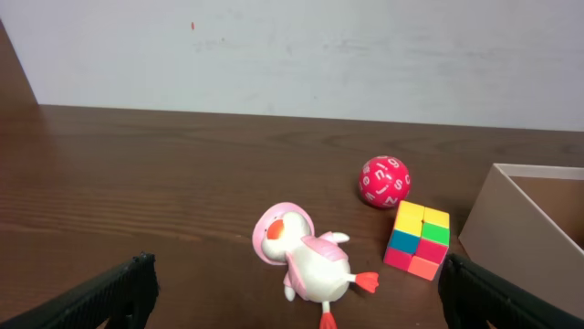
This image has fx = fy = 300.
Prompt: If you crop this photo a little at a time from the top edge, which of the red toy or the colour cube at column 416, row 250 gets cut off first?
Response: The red toy

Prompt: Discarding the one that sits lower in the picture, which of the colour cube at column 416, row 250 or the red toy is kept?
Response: The red toy

